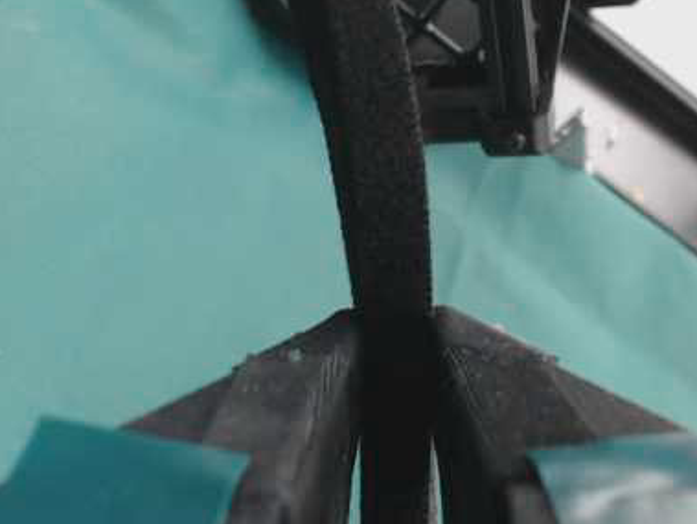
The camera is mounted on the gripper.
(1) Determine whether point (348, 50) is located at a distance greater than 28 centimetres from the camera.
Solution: Nope
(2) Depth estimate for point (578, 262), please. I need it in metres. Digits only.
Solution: 0.621
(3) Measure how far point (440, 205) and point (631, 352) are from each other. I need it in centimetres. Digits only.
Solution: 12.8
